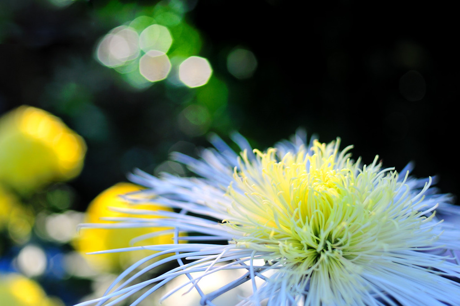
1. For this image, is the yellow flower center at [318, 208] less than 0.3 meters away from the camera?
Yep.
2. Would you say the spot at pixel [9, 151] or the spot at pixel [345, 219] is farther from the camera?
spot at pixel [9, 151]
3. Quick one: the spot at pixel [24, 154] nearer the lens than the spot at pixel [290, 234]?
Nope.
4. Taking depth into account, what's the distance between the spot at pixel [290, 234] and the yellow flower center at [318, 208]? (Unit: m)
0.012
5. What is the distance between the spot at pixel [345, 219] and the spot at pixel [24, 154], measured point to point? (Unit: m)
0.156
